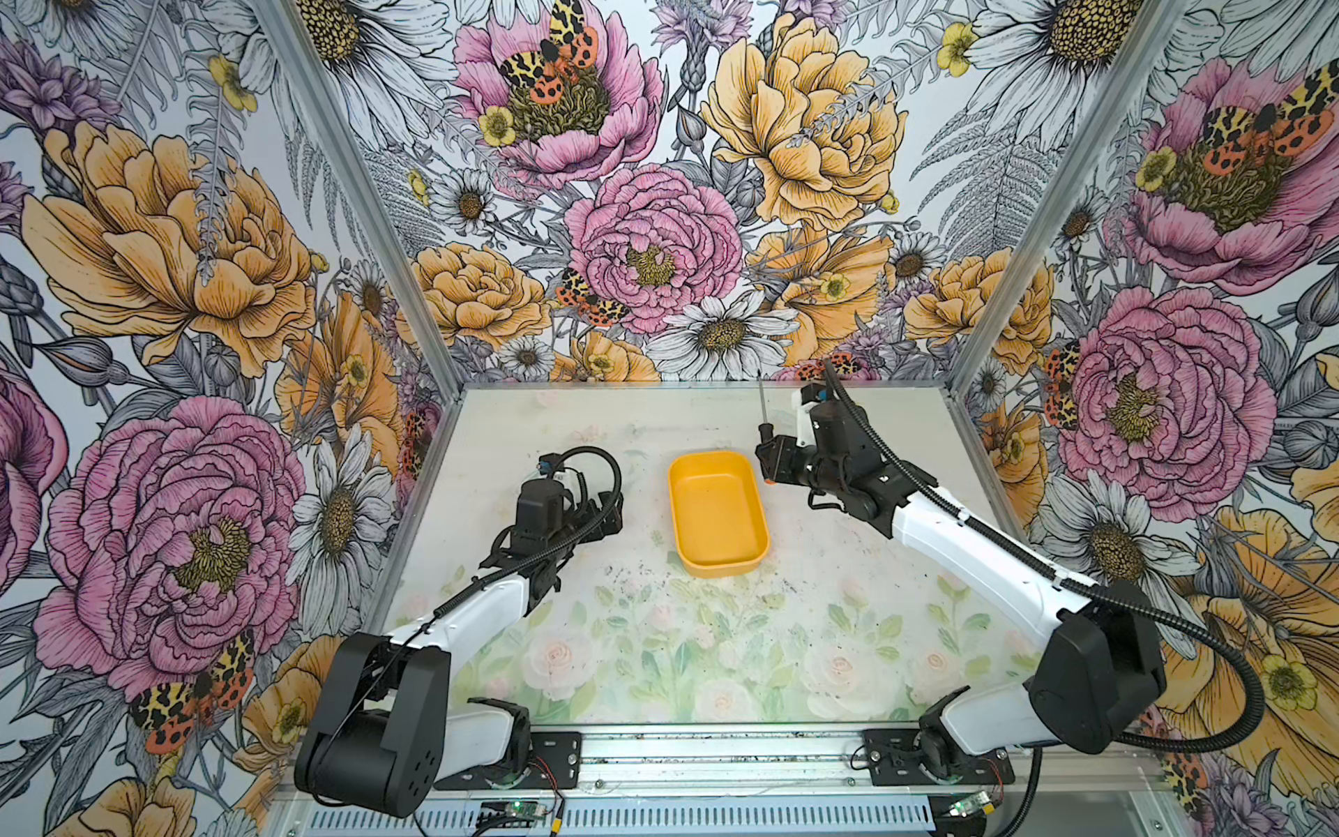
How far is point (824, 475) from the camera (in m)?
0.685
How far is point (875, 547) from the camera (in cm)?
97.5
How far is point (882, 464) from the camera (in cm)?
65.3
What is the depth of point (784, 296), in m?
1.099
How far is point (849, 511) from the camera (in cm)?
62.6
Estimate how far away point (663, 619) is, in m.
0.895
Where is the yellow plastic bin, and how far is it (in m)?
(718, 517), 0.997 m
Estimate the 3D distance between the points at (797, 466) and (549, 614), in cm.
49.1
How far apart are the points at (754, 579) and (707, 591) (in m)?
0.088
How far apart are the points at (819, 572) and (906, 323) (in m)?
0.588
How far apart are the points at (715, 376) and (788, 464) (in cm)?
56.1
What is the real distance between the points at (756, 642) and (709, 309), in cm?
65.7
